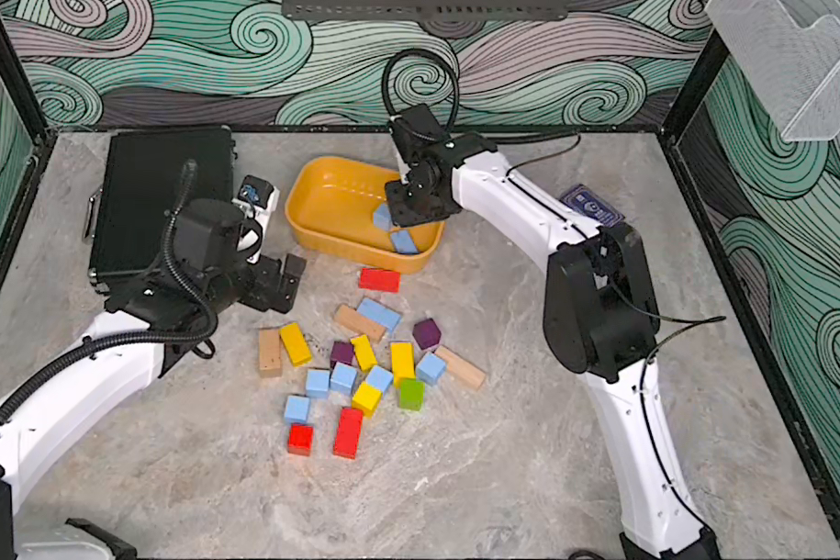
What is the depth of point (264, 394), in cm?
91.2
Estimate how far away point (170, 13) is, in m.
1.093
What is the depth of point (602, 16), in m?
1.101
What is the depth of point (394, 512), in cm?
81.7
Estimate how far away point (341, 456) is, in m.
0.857
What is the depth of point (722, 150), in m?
1.142
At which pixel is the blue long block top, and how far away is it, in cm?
(379, 312), 98.3 cm
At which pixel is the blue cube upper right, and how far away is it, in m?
(431, 367), 0.916 m
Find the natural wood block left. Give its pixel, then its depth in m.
(271, 344), 0.934 m
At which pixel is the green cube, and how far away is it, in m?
(410, 395), 0.916 m
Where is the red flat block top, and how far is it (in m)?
(371, 280), 1.027 m
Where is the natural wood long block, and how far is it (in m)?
(462, 367), 0.927 m
